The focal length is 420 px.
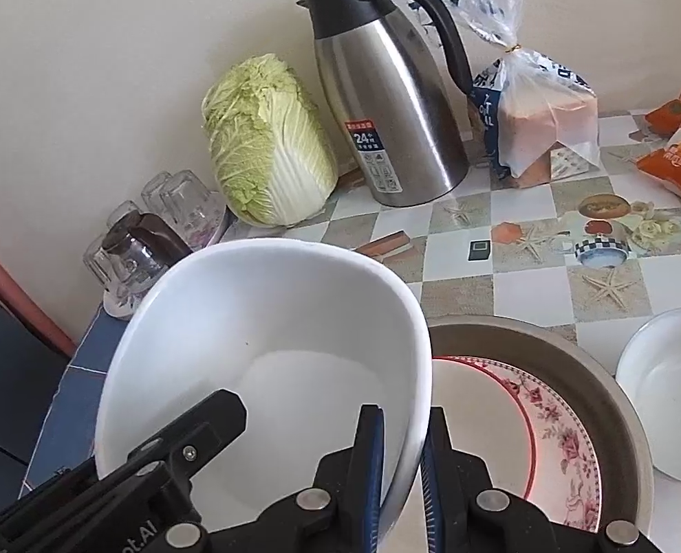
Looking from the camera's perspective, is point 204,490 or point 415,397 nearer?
point 415,397

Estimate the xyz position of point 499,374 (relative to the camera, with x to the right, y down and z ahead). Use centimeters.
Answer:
(9.5, 5.9, 23.6)

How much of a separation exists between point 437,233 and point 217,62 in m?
0.413

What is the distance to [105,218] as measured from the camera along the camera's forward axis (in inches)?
33.63

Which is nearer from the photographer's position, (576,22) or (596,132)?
(596,132)

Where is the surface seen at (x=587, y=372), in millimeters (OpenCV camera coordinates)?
(138, 53, 205)

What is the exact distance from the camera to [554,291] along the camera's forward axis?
1.040 feet

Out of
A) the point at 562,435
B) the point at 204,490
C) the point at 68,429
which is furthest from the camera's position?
the point at 68,429

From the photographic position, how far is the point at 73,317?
1284 millimetres

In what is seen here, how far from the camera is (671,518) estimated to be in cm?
16.4

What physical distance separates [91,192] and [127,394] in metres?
0.849

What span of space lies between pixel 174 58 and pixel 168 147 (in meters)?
0.171

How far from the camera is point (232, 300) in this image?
161 millimetres

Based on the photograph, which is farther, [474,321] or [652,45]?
[652,45]

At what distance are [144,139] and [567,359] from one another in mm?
732

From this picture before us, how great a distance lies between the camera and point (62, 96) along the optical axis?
630 mm

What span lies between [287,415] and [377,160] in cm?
34.0

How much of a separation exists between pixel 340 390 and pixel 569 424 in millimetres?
131

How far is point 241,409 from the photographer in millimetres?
151

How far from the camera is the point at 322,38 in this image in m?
0.382

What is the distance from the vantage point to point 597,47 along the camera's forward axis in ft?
1.303

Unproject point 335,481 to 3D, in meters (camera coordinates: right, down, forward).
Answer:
(-0.002, 0.045, 0.085)

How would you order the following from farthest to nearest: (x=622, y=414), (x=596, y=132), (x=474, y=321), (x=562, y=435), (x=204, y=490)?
(x=596, y=132), (x=474, y=321), (x=562, y=435), (x=622, y=414), (x=204, y=490)
